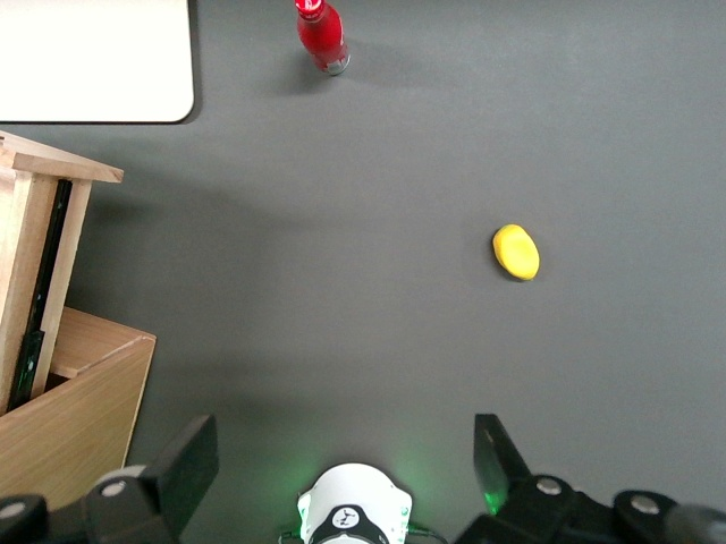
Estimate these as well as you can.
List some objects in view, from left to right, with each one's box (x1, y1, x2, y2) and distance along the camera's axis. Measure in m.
- white rectangular board: [0, 0, 194, 122], 0.609 m
- red bottle: [295, 0, 349, 76], 0.462 m
- yellow lemon: [492, 224, 540, 280], 0.617 m

